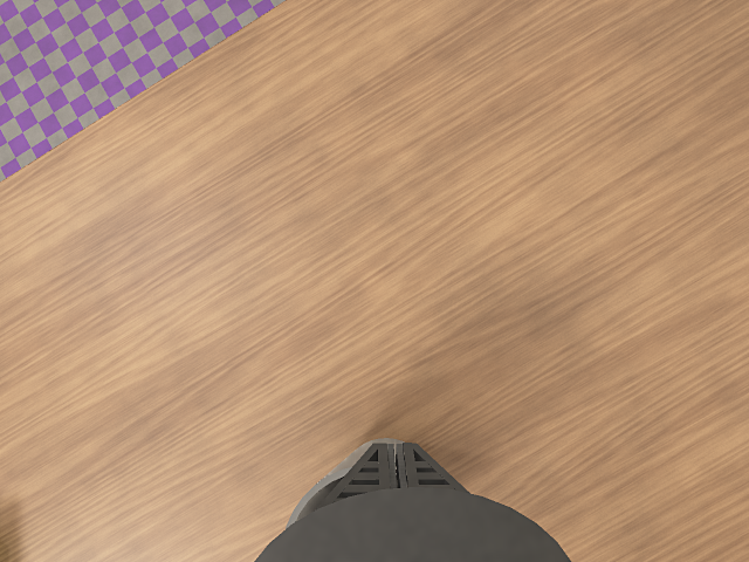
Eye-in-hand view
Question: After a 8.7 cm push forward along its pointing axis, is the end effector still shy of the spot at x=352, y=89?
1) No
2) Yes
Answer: 2)

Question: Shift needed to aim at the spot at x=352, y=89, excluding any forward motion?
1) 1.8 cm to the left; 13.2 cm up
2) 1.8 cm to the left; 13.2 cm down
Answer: 1)

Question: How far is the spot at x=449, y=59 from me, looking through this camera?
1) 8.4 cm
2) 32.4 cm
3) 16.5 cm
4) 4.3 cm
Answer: 2)

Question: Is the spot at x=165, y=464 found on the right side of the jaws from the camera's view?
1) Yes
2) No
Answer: 2)

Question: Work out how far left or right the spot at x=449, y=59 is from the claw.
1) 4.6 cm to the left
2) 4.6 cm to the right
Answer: 2)

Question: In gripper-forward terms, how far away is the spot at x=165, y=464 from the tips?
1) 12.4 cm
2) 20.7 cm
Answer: 1)

